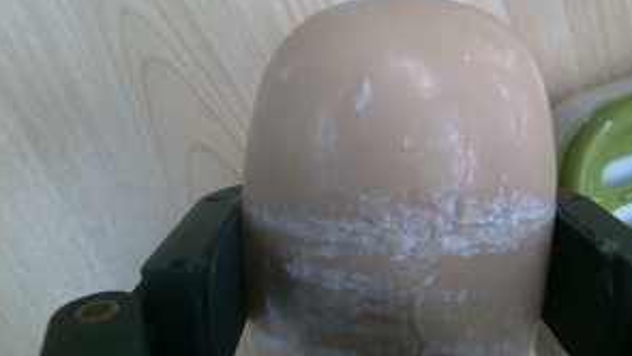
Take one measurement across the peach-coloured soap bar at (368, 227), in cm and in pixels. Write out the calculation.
Real span ~ 5.4 cm
Edge pixels: (243, 227), (551, 227)
Span in pixels = 551 - 243 = 308 px
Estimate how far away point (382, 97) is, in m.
0.07
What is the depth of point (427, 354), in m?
0.08
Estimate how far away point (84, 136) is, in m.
0.15
